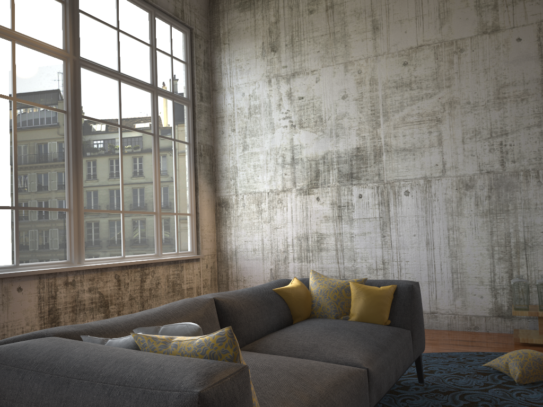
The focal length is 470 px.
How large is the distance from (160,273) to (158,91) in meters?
2.42

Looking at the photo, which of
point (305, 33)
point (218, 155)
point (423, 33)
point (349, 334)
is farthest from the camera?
point (218, 155)

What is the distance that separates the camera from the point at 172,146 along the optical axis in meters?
6.54

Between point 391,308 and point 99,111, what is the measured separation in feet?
12.9

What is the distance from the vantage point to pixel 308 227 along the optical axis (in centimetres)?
654

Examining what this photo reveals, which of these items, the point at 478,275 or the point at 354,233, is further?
the point at 354,233

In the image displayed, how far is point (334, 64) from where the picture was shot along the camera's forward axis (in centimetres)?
640

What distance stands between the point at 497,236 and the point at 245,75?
13.6 feet

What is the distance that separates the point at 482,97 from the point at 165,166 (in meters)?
4.08

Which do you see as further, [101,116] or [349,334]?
[101,116]

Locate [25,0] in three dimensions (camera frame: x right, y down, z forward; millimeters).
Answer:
(-2423, -2150, 4623)

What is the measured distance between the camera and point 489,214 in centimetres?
549

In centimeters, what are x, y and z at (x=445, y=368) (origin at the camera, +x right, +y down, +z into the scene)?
(153, 131, 413)

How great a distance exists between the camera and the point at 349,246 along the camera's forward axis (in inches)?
247

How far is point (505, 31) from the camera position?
5.45 metres

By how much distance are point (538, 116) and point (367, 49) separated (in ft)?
7.34

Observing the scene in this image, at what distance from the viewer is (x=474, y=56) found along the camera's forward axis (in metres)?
5.59

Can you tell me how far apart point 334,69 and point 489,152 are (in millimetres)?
2291

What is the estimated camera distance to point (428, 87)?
5.83 m

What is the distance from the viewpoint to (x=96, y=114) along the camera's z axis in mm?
5356

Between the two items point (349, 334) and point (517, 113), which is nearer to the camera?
point (349, 334)

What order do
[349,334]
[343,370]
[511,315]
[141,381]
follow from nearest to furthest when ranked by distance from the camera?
[141,381], [343,370], [349,334], [511,315]

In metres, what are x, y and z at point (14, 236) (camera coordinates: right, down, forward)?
(-2.41, 0.17, 4.41)
